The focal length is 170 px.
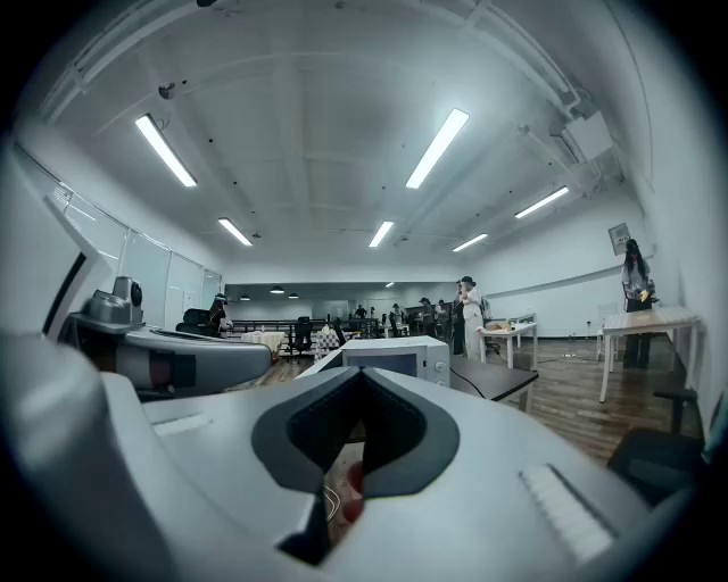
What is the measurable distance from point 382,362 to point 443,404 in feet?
2.263

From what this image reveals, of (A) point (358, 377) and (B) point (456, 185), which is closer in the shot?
(A) point (358, 377)

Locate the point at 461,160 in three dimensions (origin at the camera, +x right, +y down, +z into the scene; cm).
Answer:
(164.4, -211.8, 233.7)

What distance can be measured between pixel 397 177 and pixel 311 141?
1732 millimetres

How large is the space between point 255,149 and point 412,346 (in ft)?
11.523

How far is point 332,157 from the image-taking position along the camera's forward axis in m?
2.594

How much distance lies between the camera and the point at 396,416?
0.238 ft

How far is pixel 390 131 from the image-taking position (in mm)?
2107

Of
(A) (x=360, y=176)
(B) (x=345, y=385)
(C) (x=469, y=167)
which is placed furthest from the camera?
(A) (x=360, y=176)

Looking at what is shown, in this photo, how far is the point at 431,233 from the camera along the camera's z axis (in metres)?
4.749

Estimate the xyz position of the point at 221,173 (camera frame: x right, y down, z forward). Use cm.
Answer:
(-274.5, -214.3, 238.2)

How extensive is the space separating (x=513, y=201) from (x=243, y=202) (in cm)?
625.8

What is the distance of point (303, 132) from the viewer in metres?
2.051

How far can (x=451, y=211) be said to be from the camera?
3.789m

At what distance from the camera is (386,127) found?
2.056 m

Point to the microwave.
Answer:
(398,355)

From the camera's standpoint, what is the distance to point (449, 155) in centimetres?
227.7

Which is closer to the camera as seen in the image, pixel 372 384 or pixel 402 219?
pixel 372 384
